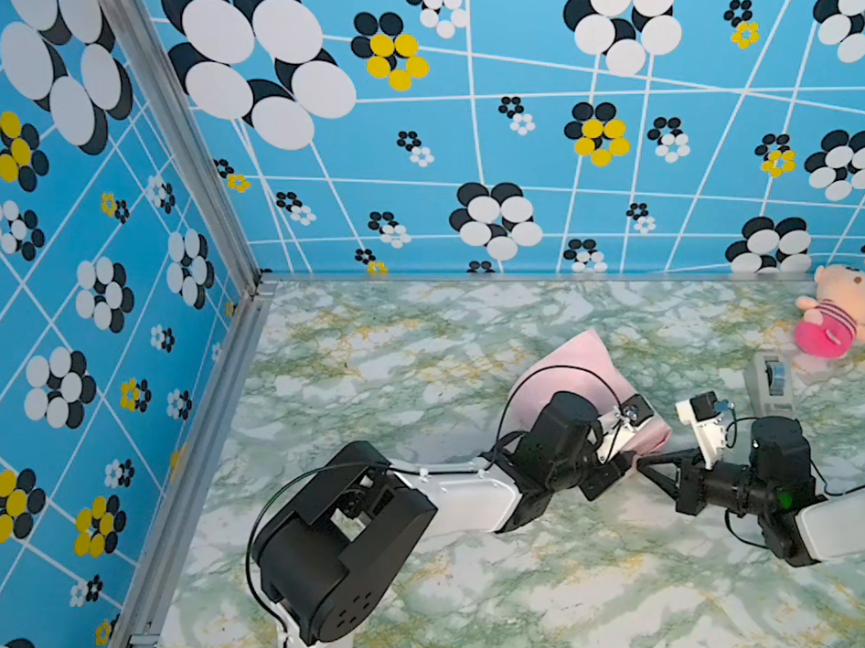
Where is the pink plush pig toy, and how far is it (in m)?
(847, 305), 1.099 m
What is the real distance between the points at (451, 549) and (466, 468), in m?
0.309
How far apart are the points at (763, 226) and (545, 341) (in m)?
0.439
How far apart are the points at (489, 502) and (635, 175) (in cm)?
67.0
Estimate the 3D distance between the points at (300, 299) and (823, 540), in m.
0.918
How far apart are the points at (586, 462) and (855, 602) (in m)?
0.399
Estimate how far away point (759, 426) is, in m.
0.795
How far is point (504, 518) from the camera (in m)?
0.679
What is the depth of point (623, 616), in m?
0.855
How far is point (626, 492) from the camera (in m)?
0.965
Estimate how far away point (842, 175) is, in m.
1.102
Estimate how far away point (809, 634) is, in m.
0.838
